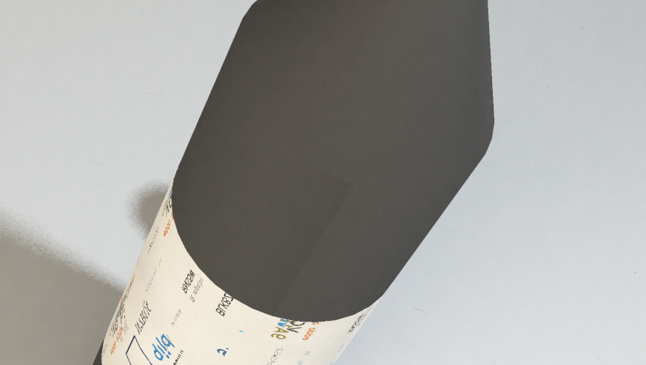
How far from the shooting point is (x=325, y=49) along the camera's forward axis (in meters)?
0.367

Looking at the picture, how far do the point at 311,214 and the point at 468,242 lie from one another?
0.320 meters

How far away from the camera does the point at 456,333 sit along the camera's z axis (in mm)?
657

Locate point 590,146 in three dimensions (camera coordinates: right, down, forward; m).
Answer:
(0.163, -0.022, 0.780)

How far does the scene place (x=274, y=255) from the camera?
0.409 metres

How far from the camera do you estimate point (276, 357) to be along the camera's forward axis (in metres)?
0.454

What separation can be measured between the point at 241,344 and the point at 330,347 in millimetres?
34

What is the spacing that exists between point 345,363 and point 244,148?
10.01 inches

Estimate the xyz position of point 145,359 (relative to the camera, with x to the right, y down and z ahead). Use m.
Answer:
(-0.067, 0.067, 0.486)

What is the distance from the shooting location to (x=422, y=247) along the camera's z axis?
684 millimetres

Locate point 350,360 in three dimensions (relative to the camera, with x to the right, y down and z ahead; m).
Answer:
(0.013, 0.087, 0.624)

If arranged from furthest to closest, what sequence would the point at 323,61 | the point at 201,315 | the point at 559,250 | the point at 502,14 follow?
1. the point at 502,14
2. the point at 559,250
3. the point at 201,315
4. the point at 323,61

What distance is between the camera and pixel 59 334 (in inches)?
22.72

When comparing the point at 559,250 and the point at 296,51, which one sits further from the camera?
the point at 559,250

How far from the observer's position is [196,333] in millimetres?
455

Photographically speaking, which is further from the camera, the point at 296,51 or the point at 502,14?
the point at 502,14

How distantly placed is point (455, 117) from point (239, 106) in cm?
6.5

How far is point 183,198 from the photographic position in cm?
43.3

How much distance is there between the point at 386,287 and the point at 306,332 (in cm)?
3.2

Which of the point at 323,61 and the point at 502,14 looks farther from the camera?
the point at 502,14

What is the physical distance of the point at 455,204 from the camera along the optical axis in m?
0.711

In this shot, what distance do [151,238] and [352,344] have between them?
0.617 feet

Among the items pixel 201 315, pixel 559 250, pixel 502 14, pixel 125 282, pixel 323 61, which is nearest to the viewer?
pixel 323 61
